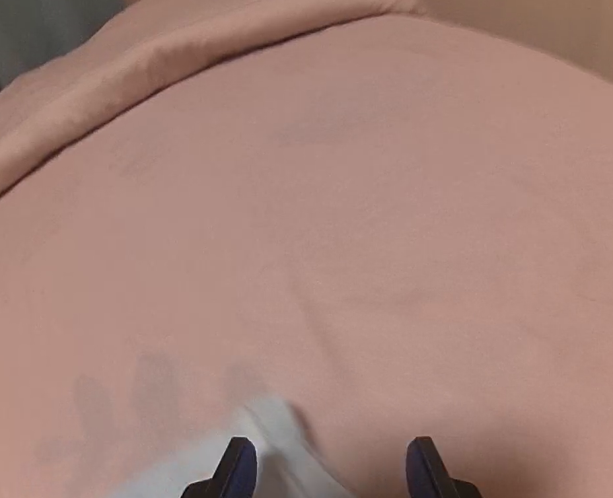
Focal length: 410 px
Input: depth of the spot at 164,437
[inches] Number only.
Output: 6.1
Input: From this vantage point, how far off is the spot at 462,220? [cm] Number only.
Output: 20.6
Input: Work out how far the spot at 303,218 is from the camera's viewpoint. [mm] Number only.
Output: 233
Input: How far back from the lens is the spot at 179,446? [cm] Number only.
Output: 15.1
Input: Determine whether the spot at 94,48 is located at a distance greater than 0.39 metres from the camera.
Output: yes
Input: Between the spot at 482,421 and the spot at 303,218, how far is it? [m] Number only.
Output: 0.145
